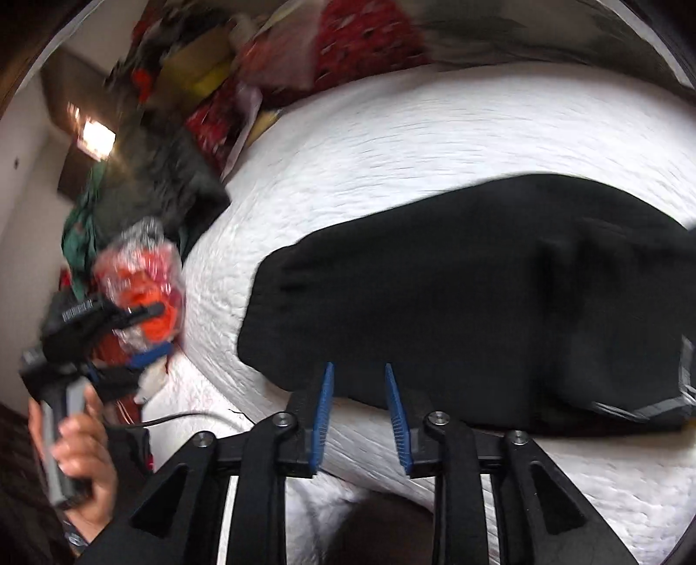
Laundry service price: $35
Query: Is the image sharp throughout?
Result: No, parts are blurry
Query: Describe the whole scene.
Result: A black piece of clothing lies on a white, textured, bed-like surface, with black gripper jaws in the foreground. At the left, a hand holds a similar black device, and behind it are piled fabrics and plastic bags in red, green and dark colours. A bright light shines near the upper left.
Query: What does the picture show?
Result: A gripper with two blue-lined jaws is in front of a black garment lying on a white quilted surface, with a hand holding another gripper device at the left.
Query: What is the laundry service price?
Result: $35
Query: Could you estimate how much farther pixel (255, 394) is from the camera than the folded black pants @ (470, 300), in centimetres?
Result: 11.7 cm
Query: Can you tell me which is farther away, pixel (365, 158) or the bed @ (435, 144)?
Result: pixel (365, 158)
